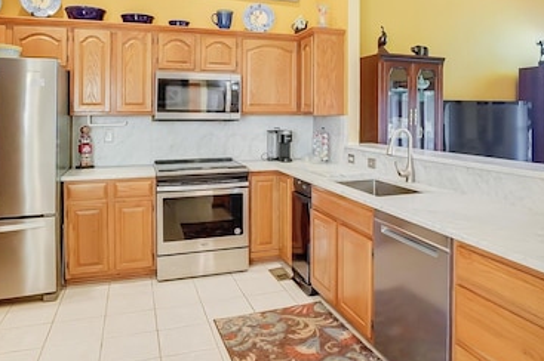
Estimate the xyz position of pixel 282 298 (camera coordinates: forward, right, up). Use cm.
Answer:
(346, 9, -89)

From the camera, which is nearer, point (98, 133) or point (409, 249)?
point (409, 249)

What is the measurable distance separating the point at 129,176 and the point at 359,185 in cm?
186

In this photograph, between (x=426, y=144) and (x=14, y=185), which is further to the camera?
(x=426, y=144)

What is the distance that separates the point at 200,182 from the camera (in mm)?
3789

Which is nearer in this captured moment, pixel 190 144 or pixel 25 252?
pixel 25 252

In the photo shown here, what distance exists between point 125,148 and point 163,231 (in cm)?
101

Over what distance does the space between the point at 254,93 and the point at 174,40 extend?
877 mm

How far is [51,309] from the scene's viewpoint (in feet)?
10.9

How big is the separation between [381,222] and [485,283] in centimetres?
76

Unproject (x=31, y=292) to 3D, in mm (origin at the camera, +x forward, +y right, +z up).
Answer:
(3385, -1752, -805)

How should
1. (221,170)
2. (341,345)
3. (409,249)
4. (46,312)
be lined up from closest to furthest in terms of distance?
(409,249) < (341,345) < (46,312) < (221,170)

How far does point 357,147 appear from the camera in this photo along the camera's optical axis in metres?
3.87

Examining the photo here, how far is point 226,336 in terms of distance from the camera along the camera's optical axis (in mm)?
2886

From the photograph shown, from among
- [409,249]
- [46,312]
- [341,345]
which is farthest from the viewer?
[46,312]

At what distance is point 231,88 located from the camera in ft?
13.4

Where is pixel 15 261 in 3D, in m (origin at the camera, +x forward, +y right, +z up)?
(3.32, -1.84, -0.57)

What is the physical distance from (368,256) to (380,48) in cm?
259

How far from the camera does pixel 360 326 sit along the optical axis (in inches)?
107

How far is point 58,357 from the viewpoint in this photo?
267 centimetres

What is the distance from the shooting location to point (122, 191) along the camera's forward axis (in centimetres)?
369

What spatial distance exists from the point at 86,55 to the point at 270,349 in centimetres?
280

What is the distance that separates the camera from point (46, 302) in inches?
135
